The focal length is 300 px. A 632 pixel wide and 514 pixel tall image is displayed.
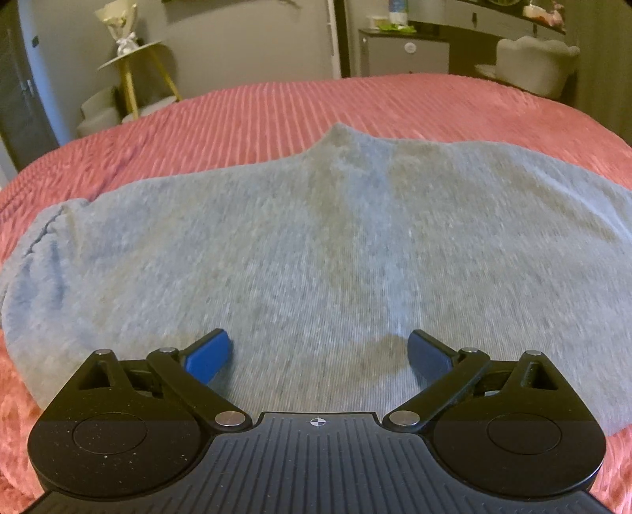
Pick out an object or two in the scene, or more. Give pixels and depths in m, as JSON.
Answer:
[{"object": "cabinet", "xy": [403, 51], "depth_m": 1.097}, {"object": "pale chair", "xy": [533, 63], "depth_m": 0.829}, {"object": "small yellow-legged side table", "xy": [130, 83], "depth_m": 1.202}, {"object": "red bedspread", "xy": [277, 115], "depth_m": 0.405}]

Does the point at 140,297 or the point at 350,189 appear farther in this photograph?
the point at 350,189

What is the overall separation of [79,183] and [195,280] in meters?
0.396

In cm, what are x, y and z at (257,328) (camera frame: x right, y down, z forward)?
(-3.3, 3.5, 16.1)

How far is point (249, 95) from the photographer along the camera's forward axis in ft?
1.596

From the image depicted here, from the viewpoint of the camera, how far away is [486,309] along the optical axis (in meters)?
0.168

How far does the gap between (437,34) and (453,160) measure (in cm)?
140.3

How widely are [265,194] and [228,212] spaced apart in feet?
0.106

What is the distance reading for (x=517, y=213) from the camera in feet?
0.650

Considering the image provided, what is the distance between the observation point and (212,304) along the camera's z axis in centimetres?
17.1

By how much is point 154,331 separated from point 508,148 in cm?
31.7

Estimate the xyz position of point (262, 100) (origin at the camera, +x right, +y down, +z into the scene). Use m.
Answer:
(-0.094, -0.286, 0.462)

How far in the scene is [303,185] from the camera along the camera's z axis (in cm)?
22.7

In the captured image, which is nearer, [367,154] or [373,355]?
[373,355]

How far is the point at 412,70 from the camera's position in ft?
3.820

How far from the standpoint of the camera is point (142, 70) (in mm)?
1396

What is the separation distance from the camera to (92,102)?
1370 mm

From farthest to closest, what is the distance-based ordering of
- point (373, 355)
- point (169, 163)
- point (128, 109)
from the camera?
1. point (128, 109)
2. point (169, 163)
3. point (373, 355)
